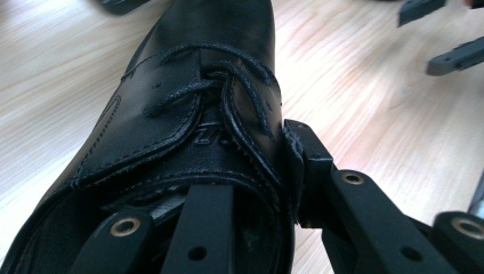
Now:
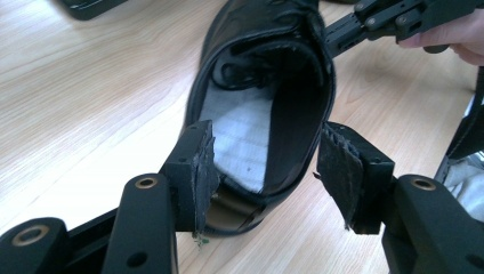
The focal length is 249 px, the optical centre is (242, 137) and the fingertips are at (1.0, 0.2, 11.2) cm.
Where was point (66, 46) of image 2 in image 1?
[102, 44]
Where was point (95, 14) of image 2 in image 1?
[130, 9]
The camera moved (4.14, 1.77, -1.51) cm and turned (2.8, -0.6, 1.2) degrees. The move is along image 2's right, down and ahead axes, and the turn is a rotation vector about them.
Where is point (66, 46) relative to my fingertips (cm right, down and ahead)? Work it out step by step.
Match in image 1: (102, 44)
Lens distortion: small
Corrected for the turn = (102, 44) rotated by (-2.8, 0.6, -1.2) degrees = (106, 61)
Disparity in x = 106 − 66 = 40 px
Pixels from centre = 106 − 242 = -136 px
Depth = (focal length × move right − pixels from centre × move ahead) / disparity = (249 × 4.14 − (-136) × (-1.51)) / 40 = (1030.86 − 205.36) / 40 = 825.5 / 40 = 20.6 cm
Right of the camera ≈ -14.7 cm
Down from the camera ≈ -7.6 cm
From the fingertips = (right, down, depth) − fingertips = (-14.7, -7.6, 20.6) − (1.0, 0.2, 11.2) = (-15.7, -7.8, 9.4) cm
Between the fingers? no
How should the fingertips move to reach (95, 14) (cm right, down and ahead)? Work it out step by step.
Match in image 1: (130, 9)
Lens distortion: small
Corrected for the turn = (130, 9) rotated by (-2.8, 0.6, -1.2) degrees = (133, 27)
Disparity in x = 133 − 95 = 38 px
Pixels from centre = 133 − 242 = -109 px
Depth = (focal length × move right − pixels from centre × move ahead) / disparity = (249 × 4.14 − (-109) × (-1.51)) / 38 = (1030.86 − 164.59) / 38 = 866.27 / 38 = 22.8 cm
Right of the camera ≈ -13.6 cm
Down from the camera ≈ -11.4 cm
From the fingertips = (right, down, depth) − fingertips = (-13.6, -11.4, 22.8) − (1.0, 0.2, 11.2) = (-14.6, -11.6, 11.6) cm
Between the fingers? no
